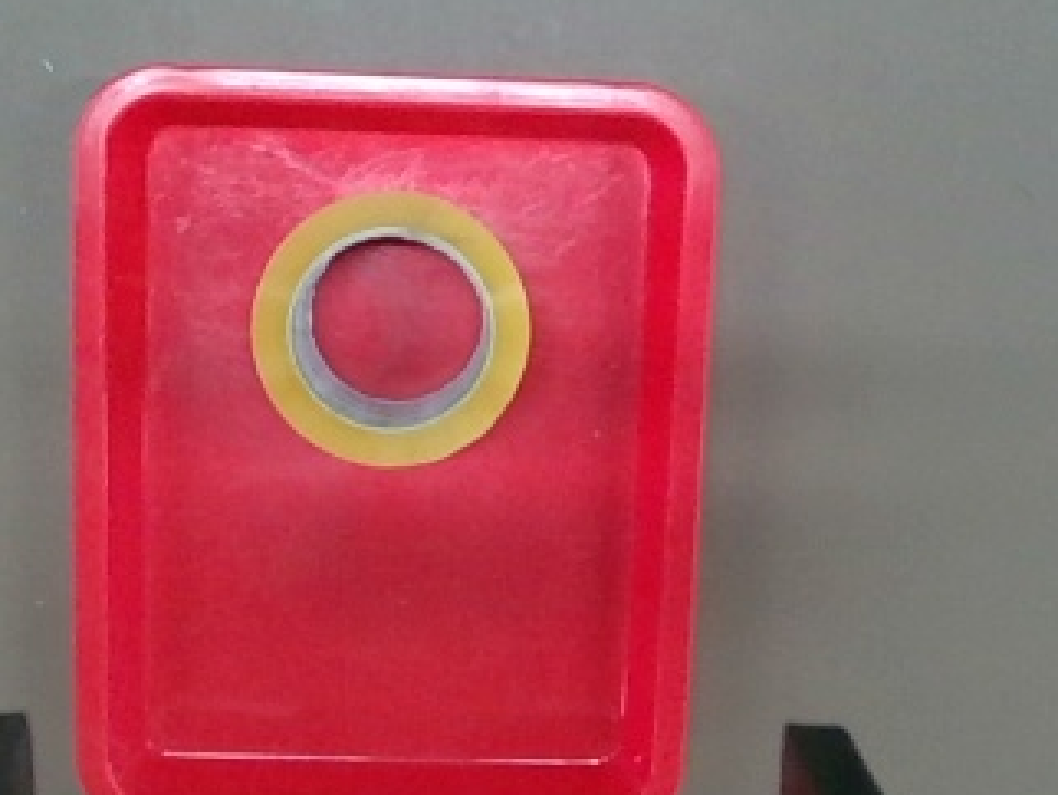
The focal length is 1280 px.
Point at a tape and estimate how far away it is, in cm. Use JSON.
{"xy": [372, 431], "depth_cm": 51.4}
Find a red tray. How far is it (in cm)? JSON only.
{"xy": [320, 566], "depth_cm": 57.2}
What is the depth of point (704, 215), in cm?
53.8
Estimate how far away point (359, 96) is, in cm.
52.6
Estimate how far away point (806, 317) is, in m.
0.568
